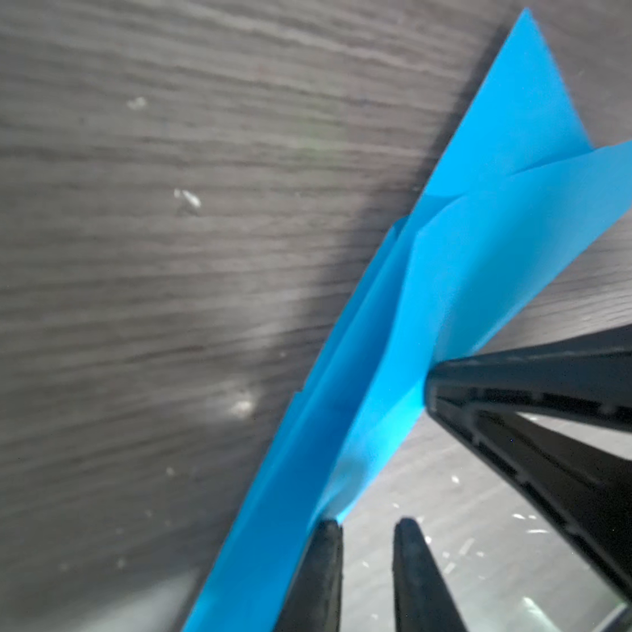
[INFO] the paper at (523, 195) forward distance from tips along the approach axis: 5 cm
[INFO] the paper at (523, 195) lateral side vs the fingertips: right
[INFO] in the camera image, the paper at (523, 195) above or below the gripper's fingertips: above
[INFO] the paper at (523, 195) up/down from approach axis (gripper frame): up 7 cm
